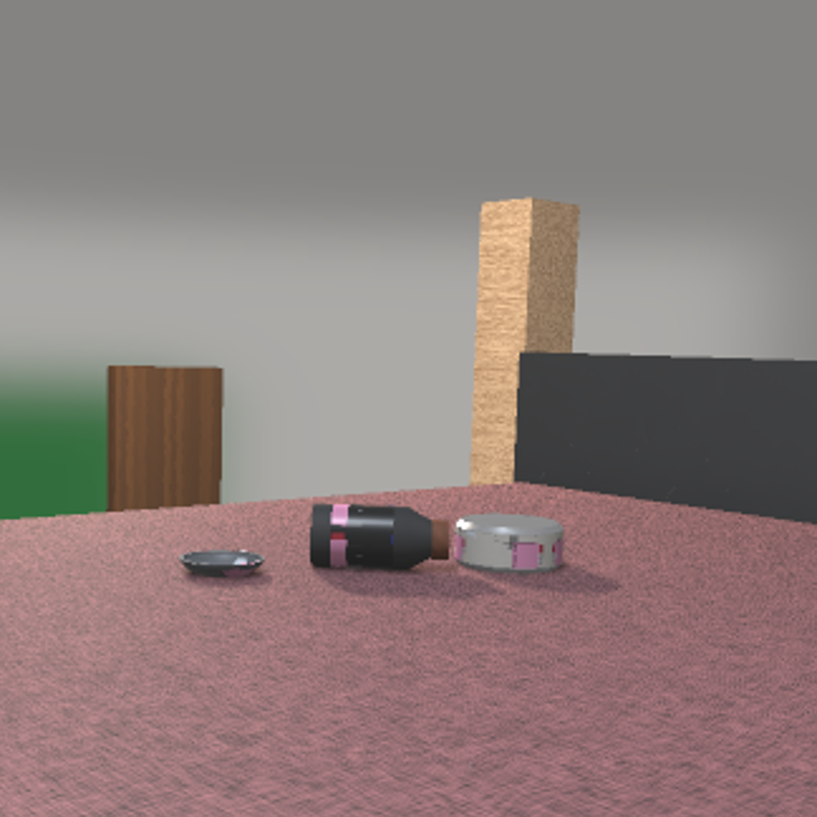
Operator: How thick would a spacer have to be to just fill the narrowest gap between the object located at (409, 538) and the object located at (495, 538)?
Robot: approximately 12mm
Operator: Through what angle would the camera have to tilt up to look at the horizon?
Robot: approximately 3°
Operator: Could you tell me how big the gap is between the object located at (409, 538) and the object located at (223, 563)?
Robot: approximately 34mm
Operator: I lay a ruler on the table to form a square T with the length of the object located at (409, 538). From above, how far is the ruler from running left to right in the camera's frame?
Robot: approximately 89°
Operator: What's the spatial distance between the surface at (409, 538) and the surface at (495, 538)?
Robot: approximately 69mm
